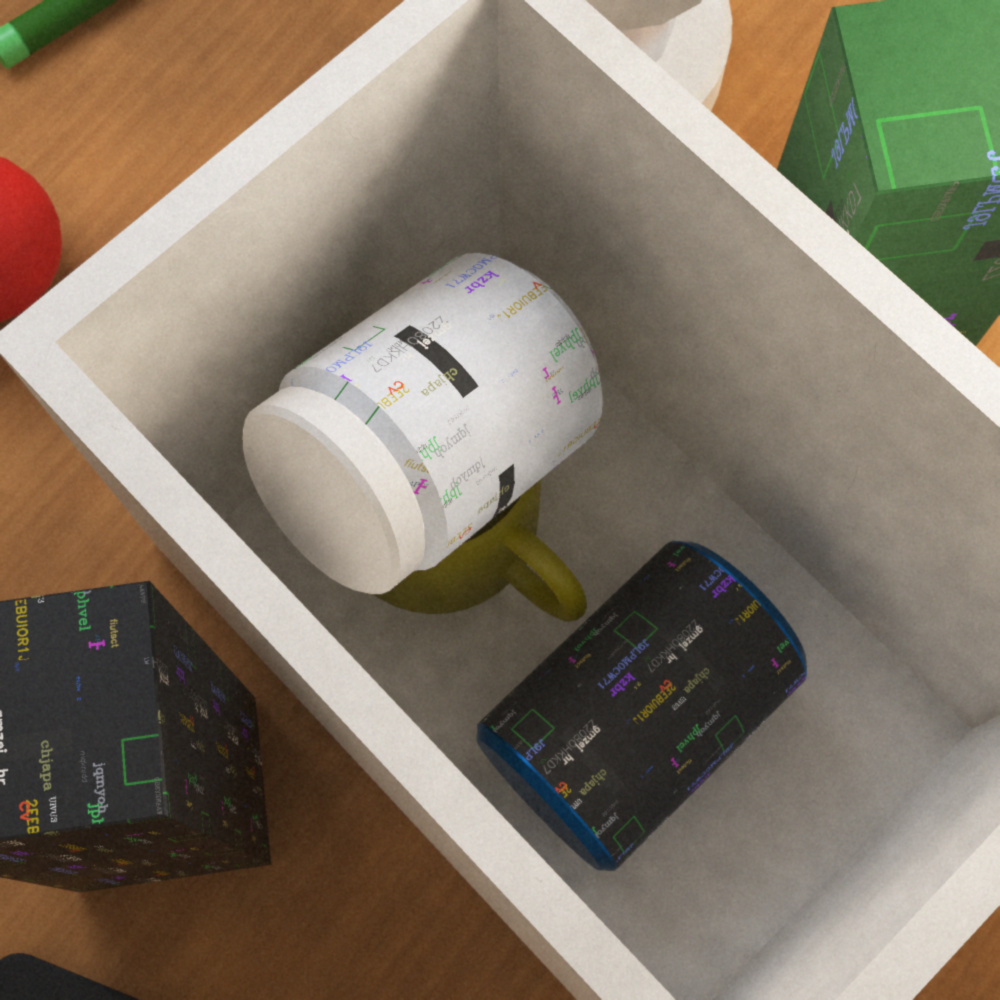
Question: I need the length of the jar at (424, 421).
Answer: 12.0 cm

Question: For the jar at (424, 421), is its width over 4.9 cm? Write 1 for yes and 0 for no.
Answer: 1

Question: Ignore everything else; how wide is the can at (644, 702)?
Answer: 7.2 cm

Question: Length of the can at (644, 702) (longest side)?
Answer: 11.7 cm

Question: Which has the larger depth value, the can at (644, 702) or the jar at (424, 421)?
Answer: the can

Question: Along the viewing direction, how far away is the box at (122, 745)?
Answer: 43.3 cm

